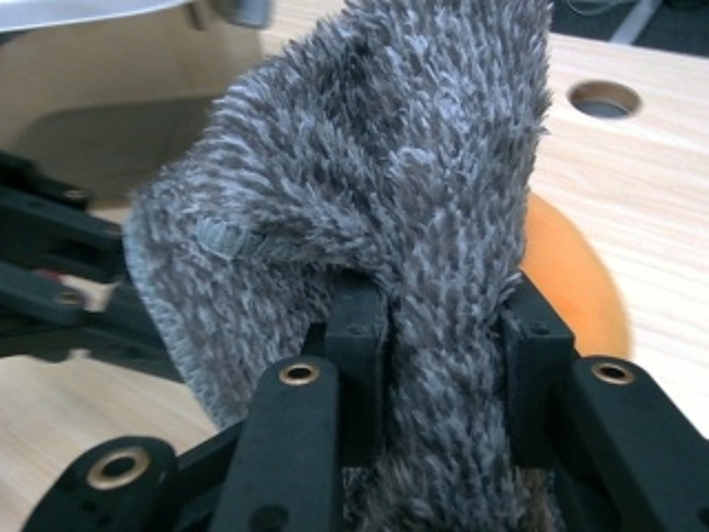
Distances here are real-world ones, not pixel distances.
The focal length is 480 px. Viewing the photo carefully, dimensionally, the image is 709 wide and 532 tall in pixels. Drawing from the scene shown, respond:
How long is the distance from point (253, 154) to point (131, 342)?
0.258ft

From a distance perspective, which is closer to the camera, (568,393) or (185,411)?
(568,393)

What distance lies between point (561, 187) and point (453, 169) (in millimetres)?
231

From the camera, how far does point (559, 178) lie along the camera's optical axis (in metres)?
0.29

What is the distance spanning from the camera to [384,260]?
0.09m

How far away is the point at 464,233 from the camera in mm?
83

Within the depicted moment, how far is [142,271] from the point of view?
10.0 cm

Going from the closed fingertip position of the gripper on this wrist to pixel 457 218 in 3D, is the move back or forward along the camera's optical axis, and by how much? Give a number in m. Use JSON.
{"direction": "back", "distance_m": 0.028}

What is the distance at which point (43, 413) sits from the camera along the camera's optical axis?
0.763ft

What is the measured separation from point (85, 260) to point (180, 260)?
92 millimetres

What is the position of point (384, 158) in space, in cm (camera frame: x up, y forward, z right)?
(2.1, 9.3, 0.6)

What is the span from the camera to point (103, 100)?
38.5cm

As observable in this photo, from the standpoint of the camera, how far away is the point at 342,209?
0.09m

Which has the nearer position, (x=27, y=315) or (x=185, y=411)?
(x=27, y=315)

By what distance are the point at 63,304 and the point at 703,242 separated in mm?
290

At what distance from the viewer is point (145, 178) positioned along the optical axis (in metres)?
0.33

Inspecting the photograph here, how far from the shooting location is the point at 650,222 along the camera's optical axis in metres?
0.26

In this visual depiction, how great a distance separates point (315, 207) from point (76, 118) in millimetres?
384

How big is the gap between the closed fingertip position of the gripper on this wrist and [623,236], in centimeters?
19.8

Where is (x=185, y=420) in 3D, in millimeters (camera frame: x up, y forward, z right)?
(-69, 221, -76)

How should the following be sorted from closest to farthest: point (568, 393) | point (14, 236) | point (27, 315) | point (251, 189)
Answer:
point (568, 393), point (251, 189), point (27, 315), point (14, 236)

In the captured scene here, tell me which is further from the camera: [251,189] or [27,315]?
[27,315]

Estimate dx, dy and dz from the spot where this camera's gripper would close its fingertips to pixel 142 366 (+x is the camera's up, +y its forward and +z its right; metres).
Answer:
(-0.022, 0.039, -0.081)

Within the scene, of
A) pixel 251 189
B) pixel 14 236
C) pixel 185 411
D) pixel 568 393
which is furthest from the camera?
pixel 185 411

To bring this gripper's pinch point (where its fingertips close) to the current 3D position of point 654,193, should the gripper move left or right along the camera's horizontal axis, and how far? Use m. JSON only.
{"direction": "right", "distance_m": 0.162}

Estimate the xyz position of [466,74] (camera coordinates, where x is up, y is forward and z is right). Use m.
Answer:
(0.036, 0.089, 0.021)

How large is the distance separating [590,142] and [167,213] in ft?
0.96
